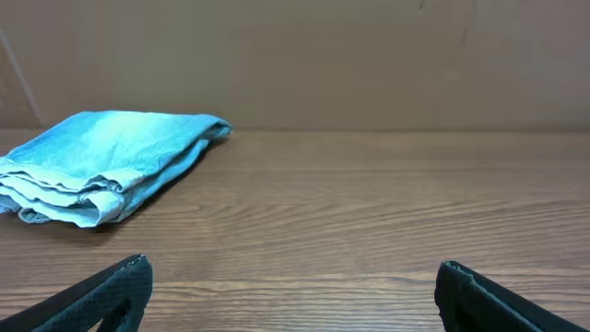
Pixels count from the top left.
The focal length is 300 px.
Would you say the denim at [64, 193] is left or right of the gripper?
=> left
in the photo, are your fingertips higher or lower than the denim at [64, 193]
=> lower
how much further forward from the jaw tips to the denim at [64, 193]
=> approximately 0.210 metres
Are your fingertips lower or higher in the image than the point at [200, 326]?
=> higher
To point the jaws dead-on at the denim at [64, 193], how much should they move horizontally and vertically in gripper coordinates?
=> 0.256 metres to the left and 0.099 metres down
